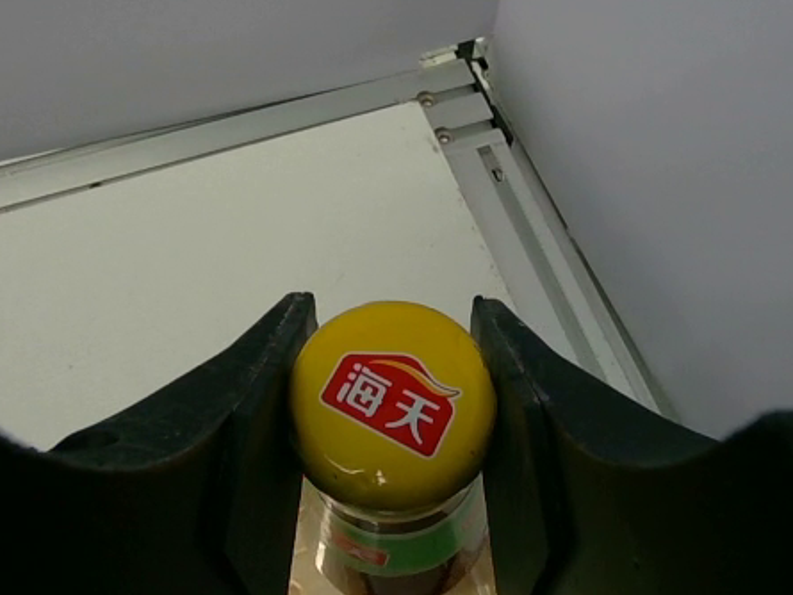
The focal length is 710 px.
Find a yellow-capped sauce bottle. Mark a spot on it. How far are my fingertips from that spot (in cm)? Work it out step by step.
Where the fingertips would meet: pixel (391, 311), depth ≈ 14.9 cm
Yellow-capped sauce bottle: pixel (391, 385), depth ≈ 10.5 cm
Forward = object depth − fingertip depth = 10.5 − 14.9 = -4.4 cm
Right of the fingertips ≈ 0.0 cm
Down from the fingertips ≈ 0.5 cm
Straight-line distance = √(forward² + right² + down²) = √((-4.4)² + 0.0² + 0.5²) = 4.4 cm
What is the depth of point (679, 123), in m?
0.302
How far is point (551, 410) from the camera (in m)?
0.084
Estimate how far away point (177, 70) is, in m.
0.392
